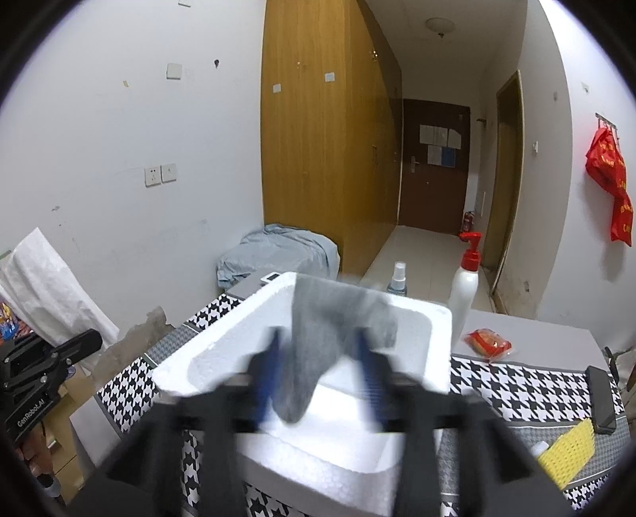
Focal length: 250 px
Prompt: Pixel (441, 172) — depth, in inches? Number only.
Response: 121.7

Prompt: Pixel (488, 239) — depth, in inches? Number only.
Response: 88.2

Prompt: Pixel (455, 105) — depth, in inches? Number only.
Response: 99.7

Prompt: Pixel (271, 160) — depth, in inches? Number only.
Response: 57.2

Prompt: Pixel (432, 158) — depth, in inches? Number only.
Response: 120.9

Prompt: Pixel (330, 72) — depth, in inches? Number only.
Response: 41.4

